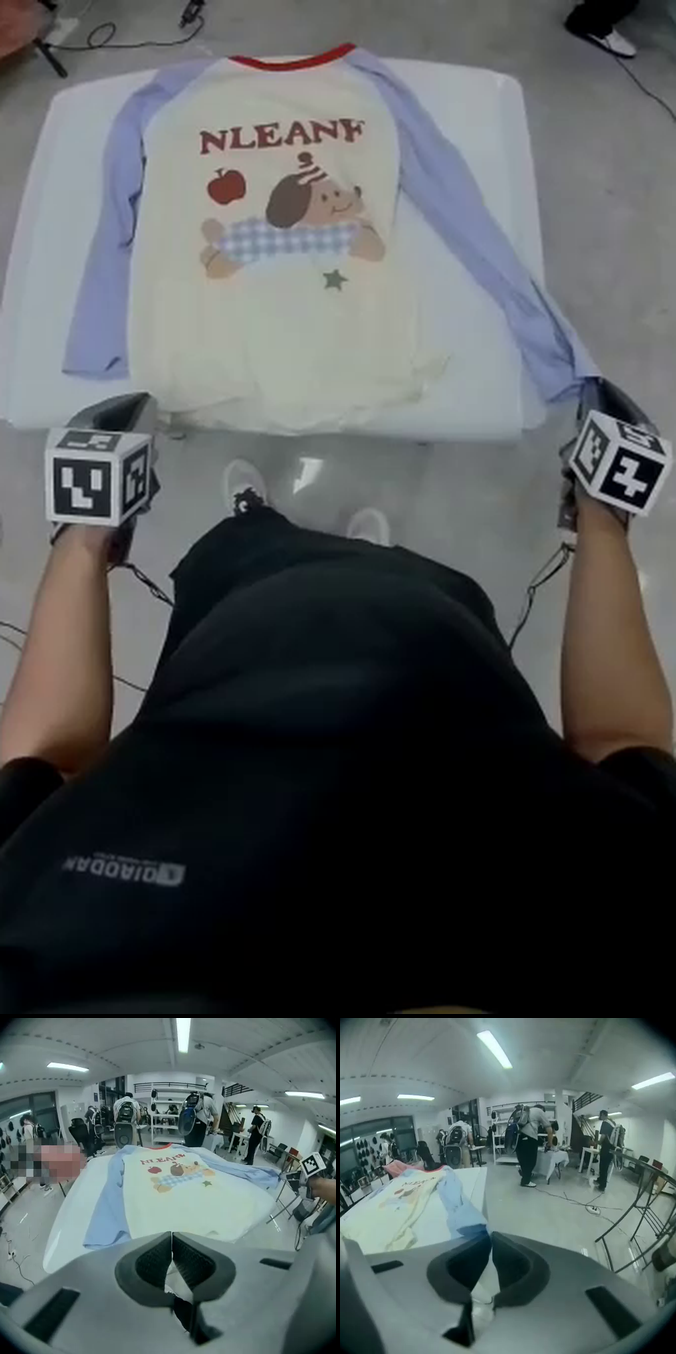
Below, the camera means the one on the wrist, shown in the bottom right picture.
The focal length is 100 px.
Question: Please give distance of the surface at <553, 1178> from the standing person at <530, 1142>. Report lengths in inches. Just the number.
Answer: 48.6

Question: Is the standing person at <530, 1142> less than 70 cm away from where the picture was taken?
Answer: no

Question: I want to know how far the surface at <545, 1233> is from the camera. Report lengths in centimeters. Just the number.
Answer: 109.4

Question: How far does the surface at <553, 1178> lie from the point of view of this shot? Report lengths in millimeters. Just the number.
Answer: 2361

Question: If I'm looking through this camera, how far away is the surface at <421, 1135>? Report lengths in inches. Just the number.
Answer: 109.9

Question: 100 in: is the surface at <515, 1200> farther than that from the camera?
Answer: no

